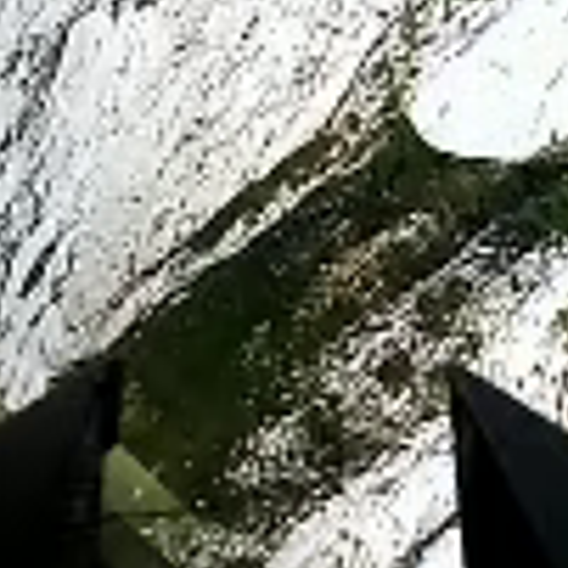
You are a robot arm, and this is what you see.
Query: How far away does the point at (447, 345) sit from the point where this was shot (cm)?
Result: 44.7
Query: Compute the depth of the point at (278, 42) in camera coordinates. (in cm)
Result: 46.2
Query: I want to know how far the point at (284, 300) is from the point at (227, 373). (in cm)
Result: 3.4
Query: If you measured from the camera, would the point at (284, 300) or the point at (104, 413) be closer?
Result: point at (104, 413)
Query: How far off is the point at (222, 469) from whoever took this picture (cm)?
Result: 46.8
